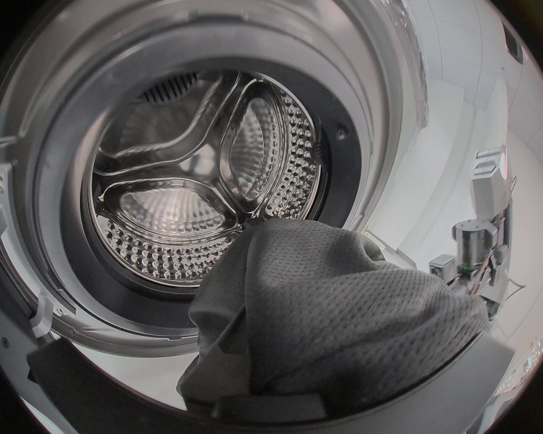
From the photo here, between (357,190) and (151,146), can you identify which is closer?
(357,190)

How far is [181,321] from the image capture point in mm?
157

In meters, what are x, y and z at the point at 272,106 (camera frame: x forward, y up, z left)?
(0.348, 0.290, -0.003)

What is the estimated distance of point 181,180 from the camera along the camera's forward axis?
1.056ft

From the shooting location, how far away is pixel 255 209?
1.671ft

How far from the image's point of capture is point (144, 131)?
225 mm

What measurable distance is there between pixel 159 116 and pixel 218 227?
13.16 inches

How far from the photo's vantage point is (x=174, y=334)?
14.1cm

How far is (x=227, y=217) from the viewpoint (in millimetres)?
461

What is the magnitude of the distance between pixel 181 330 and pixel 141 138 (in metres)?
0.348

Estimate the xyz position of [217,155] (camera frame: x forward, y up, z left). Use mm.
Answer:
(327, 143, 124)

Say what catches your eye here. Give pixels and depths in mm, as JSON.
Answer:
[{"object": "drum", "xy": [186, 185], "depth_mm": 335}]

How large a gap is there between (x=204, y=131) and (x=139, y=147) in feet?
0.463

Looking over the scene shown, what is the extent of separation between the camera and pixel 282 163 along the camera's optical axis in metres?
0.461

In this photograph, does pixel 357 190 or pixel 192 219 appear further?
pixel 192 219

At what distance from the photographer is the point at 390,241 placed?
6.130 ft

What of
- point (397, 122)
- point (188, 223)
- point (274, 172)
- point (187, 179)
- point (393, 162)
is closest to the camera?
point (397, 122)

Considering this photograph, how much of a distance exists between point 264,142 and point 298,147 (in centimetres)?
9.6
